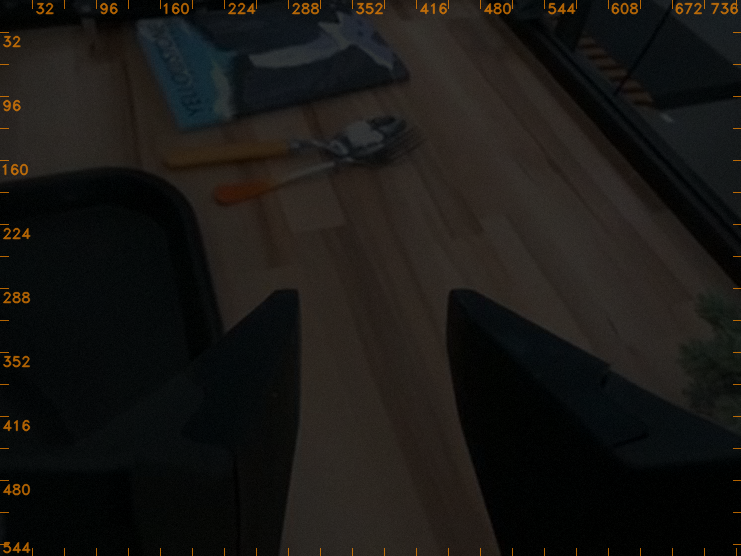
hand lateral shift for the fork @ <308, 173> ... Left: 2.2cm.
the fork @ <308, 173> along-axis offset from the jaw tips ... 39.1cm.
